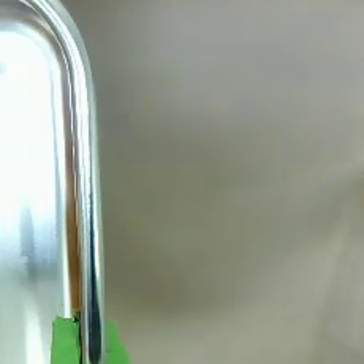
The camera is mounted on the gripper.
1. Estimate, in the real 3D scene, the distance from the spot at pixel 102,2 to the spot at pixel 250,358. [inches] No need to be exact.
6
2. Could you estimate how far the spot at pixel 198,139 is from the camera? [inches] No need to be exact.
8
3. Estimate the distance from the camera to the spot at pixel 32,334. [inches] No need to be exact.
8
4. What distance separates the spot at pixel 165,249 from the spot at pixel 331,174? [inches] No need to be exact.
3
5. What's the camera's distance to the spot at pixel 250,358? [inches] No need to be exact.
9
